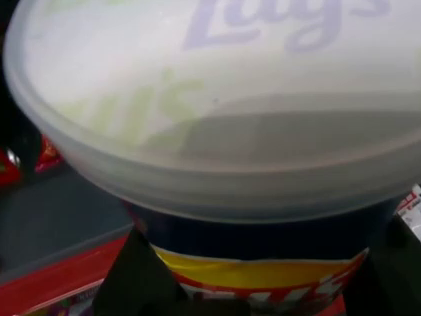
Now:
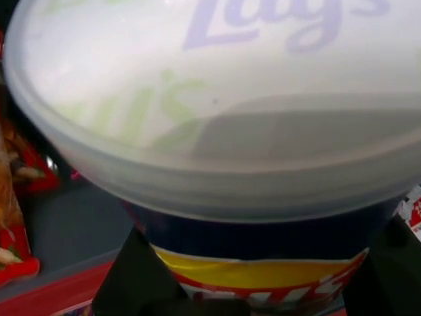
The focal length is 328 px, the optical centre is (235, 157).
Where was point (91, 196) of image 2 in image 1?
[56, 188]
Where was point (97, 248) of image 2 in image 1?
[61, 242]
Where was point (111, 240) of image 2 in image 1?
[76, 233]
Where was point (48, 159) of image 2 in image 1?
[9, 151]
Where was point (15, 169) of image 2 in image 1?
out of view
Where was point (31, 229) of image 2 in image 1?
out of view
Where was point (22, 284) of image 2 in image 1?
out of view
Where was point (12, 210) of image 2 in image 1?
out of view
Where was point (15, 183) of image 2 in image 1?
out of view
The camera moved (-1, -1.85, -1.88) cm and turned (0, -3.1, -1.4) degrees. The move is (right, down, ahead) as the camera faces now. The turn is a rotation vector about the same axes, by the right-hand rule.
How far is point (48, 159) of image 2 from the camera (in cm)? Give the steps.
Same point in image 1: (9, 151)
Lens distortion: small
Corrected for the turn = (9, 151) rotated by (0, 3.1, 1.4) degrees = (34, 146)
Shift in x = 34 - 48 = -14 px
Pixels from centre = 34 - 235 = -201 px
Depth = (focal length * move right - pixels from centre * move ahead) / shift = (328 * (-1) - (-201) * (-1.88)) / (-14) = (-328 - 377.88) / (-14) = -705.88 / (-14) = 50.4 cm
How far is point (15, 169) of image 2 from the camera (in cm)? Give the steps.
Same point in image 1: out of view, so can't triangulate
Depth ≈ 47.2 cm
